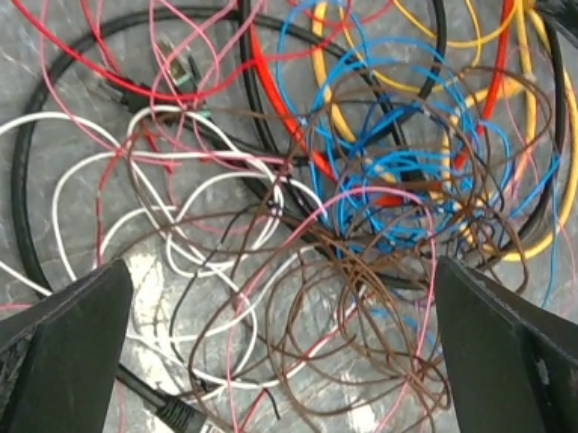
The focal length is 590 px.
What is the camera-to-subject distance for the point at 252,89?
303mm

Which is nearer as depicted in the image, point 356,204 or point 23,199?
point 23,199

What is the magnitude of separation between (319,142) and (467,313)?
0.21 metres

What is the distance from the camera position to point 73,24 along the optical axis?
0.891 feet

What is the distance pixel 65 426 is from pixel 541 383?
0.08 meters

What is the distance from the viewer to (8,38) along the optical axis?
25.7 cm

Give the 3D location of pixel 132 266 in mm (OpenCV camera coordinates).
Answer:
(-73, 23, 276)

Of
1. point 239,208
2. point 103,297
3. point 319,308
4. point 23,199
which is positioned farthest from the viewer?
point 319,308

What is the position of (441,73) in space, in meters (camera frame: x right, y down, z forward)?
(0.101, -0.095, 0.387)

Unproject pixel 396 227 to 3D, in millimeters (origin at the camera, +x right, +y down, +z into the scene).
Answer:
(61, 6, 335)

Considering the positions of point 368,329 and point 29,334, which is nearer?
point 29,334

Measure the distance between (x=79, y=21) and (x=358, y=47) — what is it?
0.16m

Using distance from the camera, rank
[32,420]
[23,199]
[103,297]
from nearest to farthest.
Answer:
[32,420] < [103,297] < [23,199]

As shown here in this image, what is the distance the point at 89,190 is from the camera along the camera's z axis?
0.27 metres

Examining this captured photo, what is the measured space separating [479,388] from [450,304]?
0.92 inches

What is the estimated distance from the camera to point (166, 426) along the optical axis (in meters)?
0.28

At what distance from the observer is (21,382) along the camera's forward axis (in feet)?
0.29

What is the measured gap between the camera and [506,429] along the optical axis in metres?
0.10

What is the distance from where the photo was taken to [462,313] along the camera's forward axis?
125mm

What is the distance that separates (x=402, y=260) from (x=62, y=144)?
0.638ft

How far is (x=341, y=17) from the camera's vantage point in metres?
0.35

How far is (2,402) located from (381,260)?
25.7cm

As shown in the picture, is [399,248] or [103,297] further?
[399,248]
